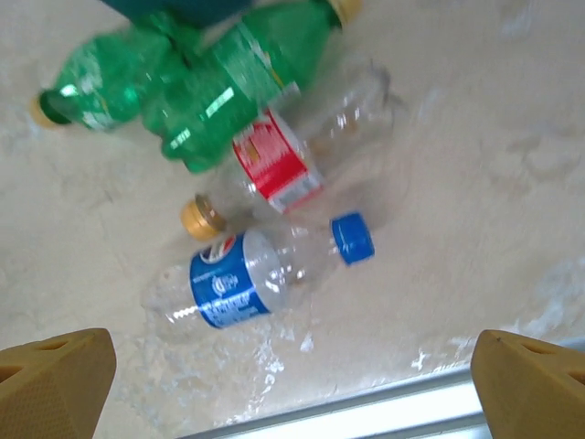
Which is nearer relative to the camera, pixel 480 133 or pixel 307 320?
pixel 480 133

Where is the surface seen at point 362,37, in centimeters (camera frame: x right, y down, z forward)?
(5.1, -12.9, 25.6)

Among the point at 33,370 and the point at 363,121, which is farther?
the point at 363,121

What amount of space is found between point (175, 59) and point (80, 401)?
0.233 metres

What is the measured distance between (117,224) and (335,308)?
199 millimetres

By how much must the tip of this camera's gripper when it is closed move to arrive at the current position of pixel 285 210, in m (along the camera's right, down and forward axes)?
(-0.004, -0.038, 0.137)

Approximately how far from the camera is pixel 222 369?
11.11 inches

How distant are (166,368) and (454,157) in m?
0.274

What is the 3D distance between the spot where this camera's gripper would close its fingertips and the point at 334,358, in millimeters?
180

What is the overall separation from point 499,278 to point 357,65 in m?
0.173

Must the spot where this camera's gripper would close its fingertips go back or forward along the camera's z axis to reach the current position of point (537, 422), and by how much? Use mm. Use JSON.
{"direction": "back", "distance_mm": 24}

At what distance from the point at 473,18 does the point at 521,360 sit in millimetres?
239

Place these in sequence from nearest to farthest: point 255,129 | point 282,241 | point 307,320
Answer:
1. point 255,129
2. point 282,241
3. point 307,320

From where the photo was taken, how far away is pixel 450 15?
0.240m

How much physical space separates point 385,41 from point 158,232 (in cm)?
22.8

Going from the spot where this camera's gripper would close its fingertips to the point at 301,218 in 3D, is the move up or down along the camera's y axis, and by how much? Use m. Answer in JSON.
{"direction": "up", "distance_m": 0.033}

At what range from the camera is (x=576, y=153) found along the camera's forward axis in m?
0.219

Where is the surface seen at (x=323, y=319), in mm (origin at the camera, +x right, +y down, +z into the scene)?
(24, 74, 261)

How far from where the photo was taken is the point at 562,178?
0.221m

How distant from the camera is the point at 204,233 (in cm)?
24.4

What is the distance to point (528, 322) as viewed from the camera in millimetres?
225

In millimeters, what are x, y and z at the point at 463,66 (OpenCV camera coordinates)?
(115, -100, 237)

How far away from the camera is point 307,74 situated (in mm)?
233

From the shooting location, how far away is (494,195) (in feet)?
0.758

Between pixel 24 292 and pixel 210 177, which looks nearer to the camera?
pixel 210 177

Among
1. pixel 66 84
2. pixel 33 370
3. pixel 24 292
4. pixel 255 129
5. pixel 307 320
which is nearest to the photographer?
pixel 33 370

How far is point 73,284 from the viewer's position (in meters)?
0.324
